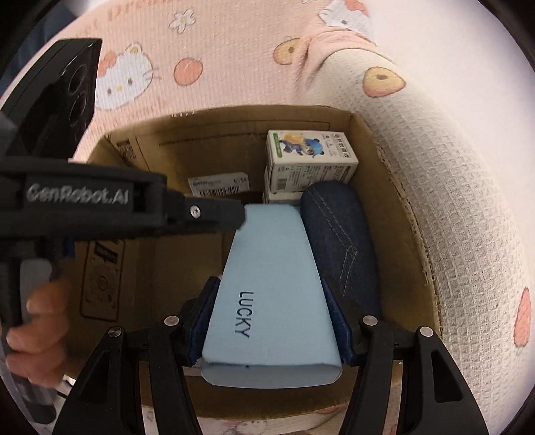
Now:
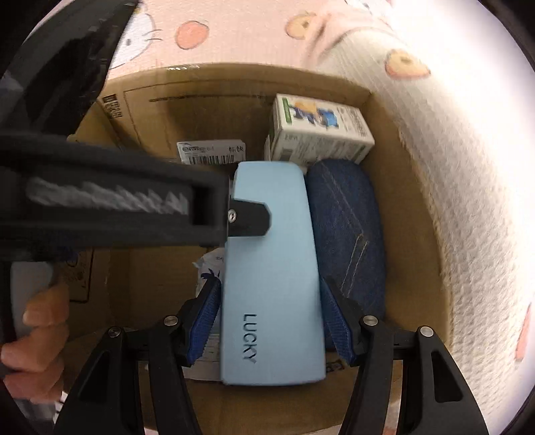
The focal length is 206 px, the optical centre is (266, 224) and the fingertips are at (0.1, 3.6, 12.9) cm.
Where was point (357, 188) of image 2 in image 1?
[345, 205]
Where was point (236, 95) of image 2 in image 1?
[233, 134]
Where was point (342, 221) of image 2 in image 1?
[332, 235]
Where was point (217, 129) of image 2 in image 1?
[221, 165]
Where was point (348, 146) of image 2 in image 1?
[335, 168]
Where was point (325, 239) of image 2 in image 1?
[319, 252]
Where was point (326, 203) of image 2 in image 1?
[317, 220]
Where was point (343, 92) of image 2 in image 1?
[327, 119]
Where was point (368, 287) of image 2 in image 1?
[362, 295]
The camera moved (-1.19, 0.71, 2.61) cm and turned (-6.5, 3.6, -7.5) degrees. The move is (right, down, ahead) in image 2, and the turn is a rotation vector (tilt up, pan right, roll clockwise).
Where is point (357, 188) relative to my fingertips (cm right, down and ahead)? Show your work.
Same point in image 1: (345, 205)
Lens distortion: too large to triangulate
Depth ≈ 15.7 cm
Right of the camera ≈ 7.5 cm
Down from the camera ≈ -2.9 cm
Offset = (right, down, depth) − fingertips = (7.5, -2.9, 15.7) − (0.1, 3.6, 12.9) = (7.4, -6.5, 2.8) cm
Would closing now pinch that exact spot? no
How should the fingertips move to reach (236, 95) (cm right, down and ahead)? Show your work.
Same point in image 1: (233, 134)
Lens distortion: too large to triangulate
Depth ≈ 15.6 cm
Right of the camera ≈ -2.7 cm
Down from the camera ≈ -11.5 cm
Offset = (right, down, depth) − fingertips = (-2.7, -11.5, 15.6) − (0.1, 3.6, 12.9) = (-2.8, -15.1, 2.7) cm
Would closing now pinch that exact spot? no
